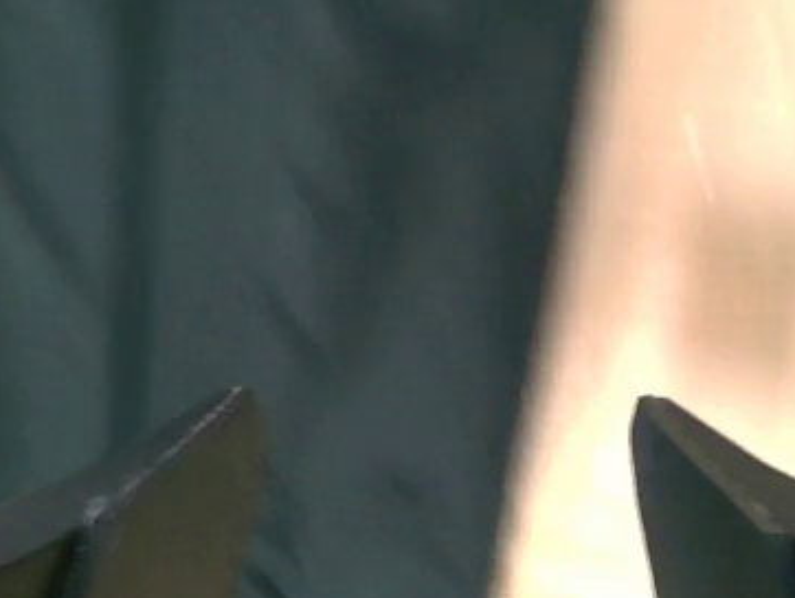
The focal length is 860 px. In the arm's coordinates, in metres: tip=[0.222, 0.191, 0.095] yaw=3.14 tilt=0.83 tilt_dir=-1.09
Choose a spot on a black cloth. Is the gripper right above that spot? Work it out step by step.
Black cloth: pixel (269, 25)
Spot straight below the gripper: (596, 331)
Gap right in the picture ~ -0.099 m
Gap up in the picture ~ 0.084 m
Picture right, in the arm's axes = (cos(yaw), sin(yaw)) = (cos(3.14), sin(3.14)) = (-1.000, 0.002)
Picture up, in the arm's axes = (-sin(yaw), cos(yaw)) = (-0.002, -1.000)
Move = gap right * picture right + gap up * picture up = -0.099 * (-1.000, 0.002) + 0.084 * (-0.002, -1.000) = (0.099, -0.084) m
Target = tip + move = (0.222, 0.191) + (0.099, -0.084) = (0.321, 0.107) m
Length of the move = sqrt(0.099**2 + (-0.084)**2) = 0.130 m
Lined up (within 0.02 m)? 0.130 >= 0.02, so no
